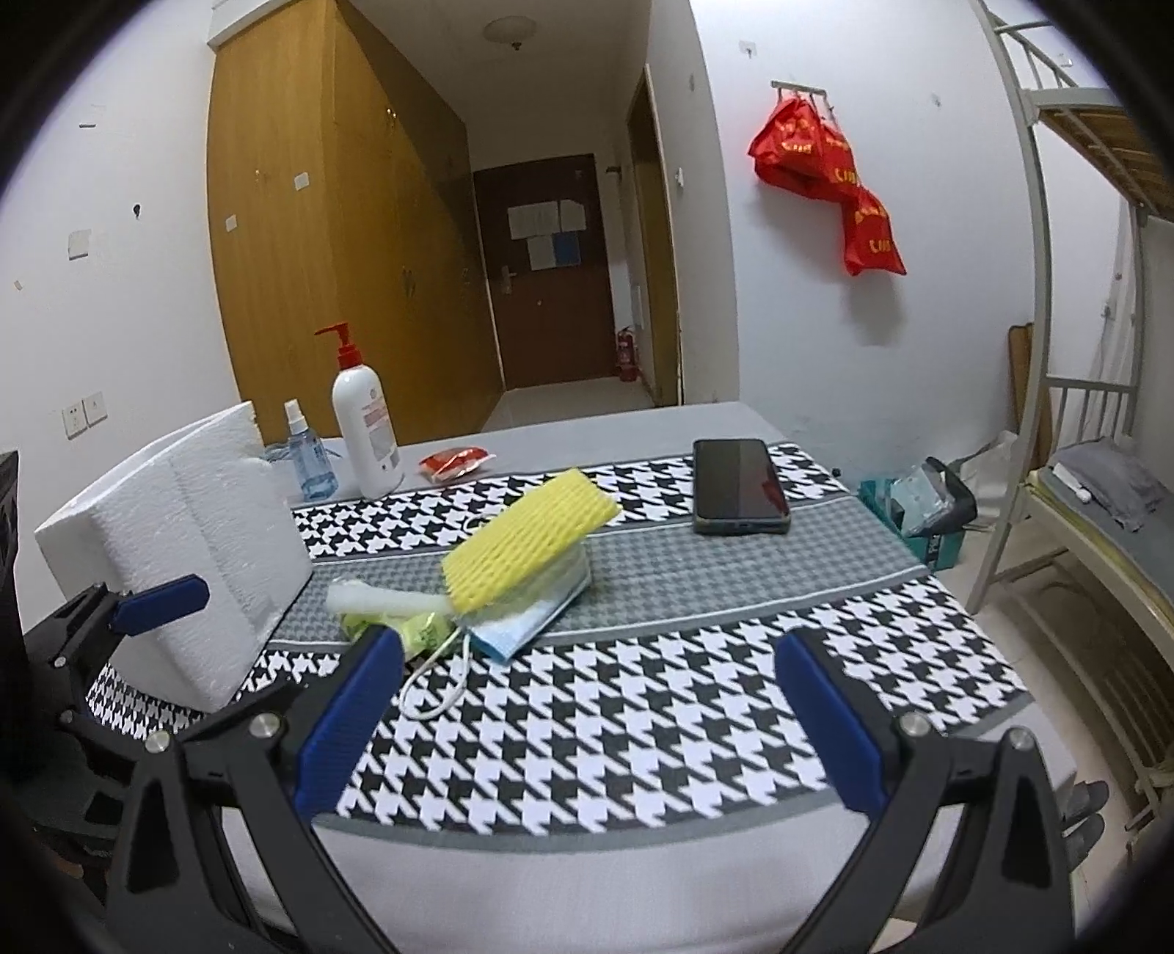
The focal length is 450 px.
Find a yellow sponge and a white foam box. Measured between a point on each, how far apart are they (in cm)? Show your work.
Yellow sponge: pixel (560, 511), depth: about 27.0 cm
White foam box: pixel (230, 531), depth: about 24.2 cm
Gap in the image plane: about 23.6 cm
Depth gap = 27.0 - 24.2 = 2.8 cm
Total distance = sqrt(gap in the image plane^2 + depth gap^2) = sqrt(23.6^2 + 2.8^2) = 23.8 cm
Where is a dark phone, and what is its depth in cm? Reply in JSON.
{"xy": [739, 494], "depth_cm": 35.4}
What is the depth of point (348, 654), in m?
0.090
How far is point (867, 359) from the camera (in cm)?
126.1
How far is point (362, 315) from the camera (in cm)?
141.3
